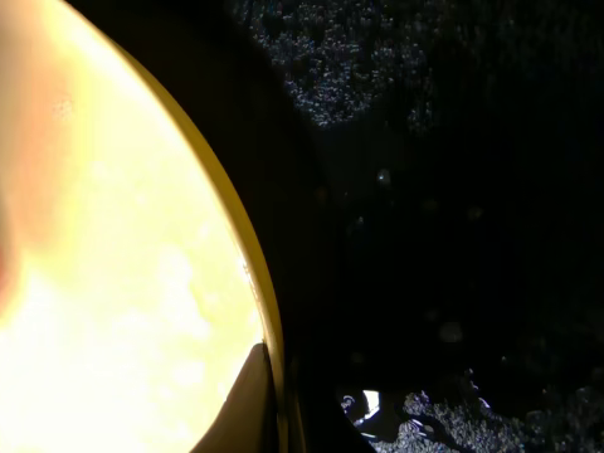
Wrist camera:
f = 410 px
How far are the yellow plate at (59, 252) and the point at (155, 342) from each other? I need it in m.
0.038 m.
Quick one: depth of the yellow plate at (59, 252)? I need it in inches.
4.3 in.
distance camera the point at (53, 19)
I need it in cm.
9.0 cm.
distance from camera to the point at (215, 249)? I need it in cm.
9.3 cm.
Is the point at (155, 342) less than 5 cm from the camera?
Nope.
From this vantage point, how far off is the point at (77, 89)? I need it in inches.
3.7 in.
